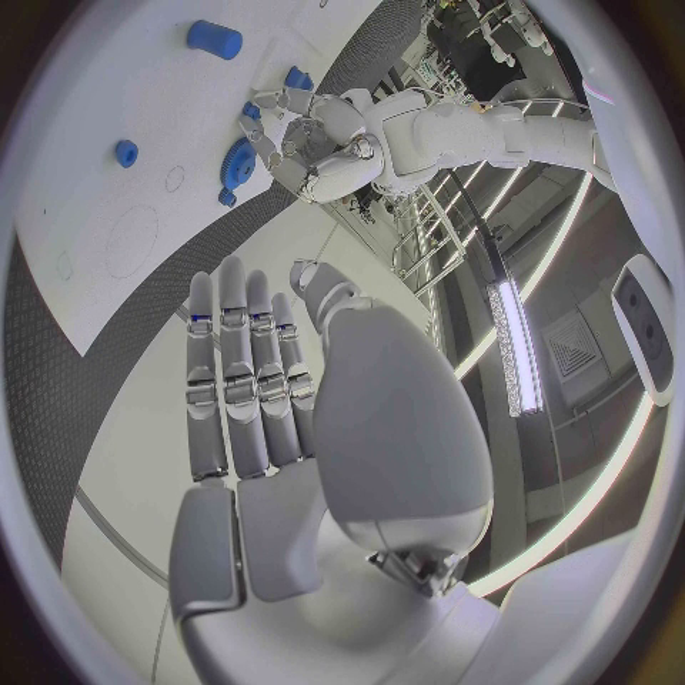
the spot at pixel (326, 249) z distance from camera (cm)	136
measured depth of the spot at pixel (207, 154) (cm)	14
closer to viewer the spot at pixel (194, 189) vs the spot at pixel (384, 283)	spot at pixel (194, 189)
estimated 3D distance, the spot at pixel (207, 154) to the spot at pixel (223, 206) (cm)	11
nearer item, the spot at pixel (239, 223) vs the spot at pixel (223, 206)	spot at pixel (223, 206)
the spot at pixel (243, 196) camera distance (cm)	27
